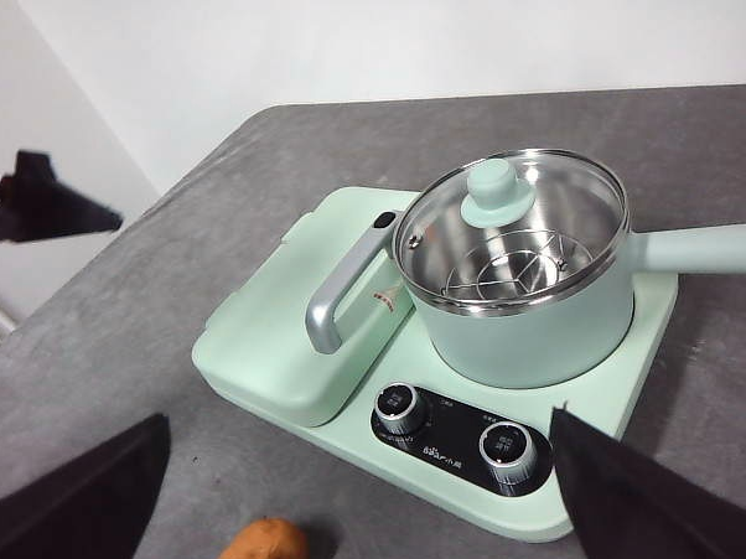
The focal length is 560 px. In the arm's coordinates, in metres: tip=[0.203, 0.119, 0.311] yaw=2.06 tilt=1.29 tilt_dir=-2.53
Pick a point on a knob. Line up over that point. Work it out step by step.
Knob: pixel (507, 451)
Going straight down, the gripper lands: below the image
Error right in the image ≈ 0.011 m
Error up in the image ≈ 0.131 m
Image right, in the arm's axes = (cos(yaw), sin(yaw)) = (cos(2.06), sin(2.06)) = (-0.470, 0.883)
Image up, in the arm's axes = (-sin(yaw), cos(yaw)) = (-0.883, -0.470)
Move = error right × image right + error up × image up = 0.011 × (-0.470, 0.883) + 0.131 × (-0.883, -0.470) = (-0.121, -0.052) m
New position = tip + move = (0.203, 0.119) + (-0.121, -0.052) = (0.082, 0.067) m
Length of the move = √((-0.121)² + (-0.052)²) = 0.132 m
Lined up before the move (within 0.02 m)? 0.132 ≥ 0.02, so no
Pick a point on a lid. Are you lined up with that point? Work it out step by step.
Lid: pixel (516, 229)
Going straight down, the gripper lands: below the image
Error right in the image ≈ 0.058 m
Error up in the image ≈ 0.240 m
Image right, in the arm's axes = (cos(yaw), sin(yaw)) = (cos(2.06), sin(2.06)) = (-0.470, 0.883)
Image up, in the arm's axes = (-sin(yaw), cos(yaw)) = (-0.883, -0.470)
Move = error right × image right + error up × image up = 0.058 × (-0.470, 0.883) + 0.240 × (-0.883, -0.470) = (-0.239, -0.062) m
New position = tip + move = (0.203, 0.119) + (-0.239, -0.062) = (-0.036, 0.057) m
Length of the move = √((-0.239)² + (-0.062)²) = 0.247 m
Lined up (within 0.02 m)? 0.247 ≥ 0.02, so no
